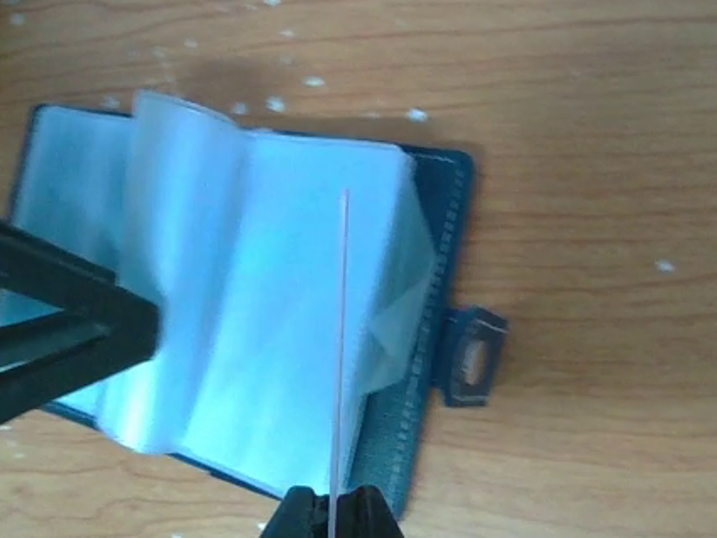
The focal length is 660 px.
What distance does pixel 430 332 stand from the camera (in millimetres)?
174

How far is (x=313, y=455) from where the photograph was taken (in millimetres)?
168

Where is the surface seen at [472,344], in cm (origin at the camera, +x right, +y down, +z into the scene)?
(2.9, 1.9, 17.0)

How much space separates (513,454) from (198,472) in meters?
0.095

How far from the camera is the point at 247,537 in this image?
0.629 ft

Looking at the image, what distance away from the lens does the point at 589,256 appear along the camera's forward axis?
0.168m

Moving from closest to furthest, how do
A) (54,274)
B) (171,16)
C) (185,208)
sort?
(54,274) → (185,208) → (171,16)

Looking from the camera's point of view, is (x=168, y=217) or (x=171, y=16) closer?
(x=168, y=217)

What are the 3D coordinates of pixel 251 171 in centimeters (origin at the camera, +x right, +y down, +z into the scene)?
(-3.0, -2.7, 18.5)

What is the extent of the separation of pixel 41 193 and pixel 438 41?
0.436 feet

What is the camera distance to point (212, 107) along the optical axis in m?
0.210

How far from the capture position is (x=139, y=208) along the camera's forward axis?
175 mm

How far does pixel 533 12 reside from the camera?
179mm

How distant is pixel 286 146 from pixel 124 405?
8.4 centimetres

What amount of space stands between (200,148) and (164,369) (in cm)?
6.0

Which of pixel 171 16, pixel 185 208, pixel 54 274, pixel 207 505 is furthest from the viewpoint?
pixel 171 16

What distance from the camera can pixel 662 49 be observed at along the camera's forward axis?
167mm

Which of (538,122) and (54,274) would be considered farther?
(538,122)

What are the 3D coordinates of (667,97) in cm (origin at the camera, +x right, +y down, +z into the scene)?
(7.5, -4.2, 16.6)

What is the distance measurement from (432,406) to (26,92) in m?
0.186

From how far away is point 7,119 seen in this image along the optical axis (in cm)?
24.1

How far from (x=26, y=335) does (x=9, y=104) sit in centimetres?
12.0

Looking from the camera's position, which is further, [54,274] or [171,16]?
[171,16]
